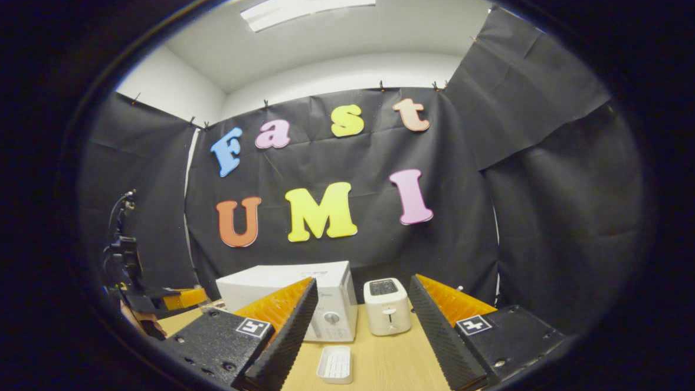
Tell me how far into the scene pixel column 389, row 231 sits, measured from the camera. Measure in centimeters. 89.7 centimeters
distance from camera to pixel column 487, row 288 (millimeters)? 691 millimeters
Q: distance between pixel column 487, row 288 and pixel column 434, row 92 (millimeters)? 1502 millimeters
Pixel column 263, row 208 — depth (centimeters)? 98.3 centimeters
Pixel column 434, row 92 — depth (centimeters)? 111.1 centimeters
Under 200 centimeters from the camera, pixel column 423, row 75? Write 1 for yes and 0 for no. 1
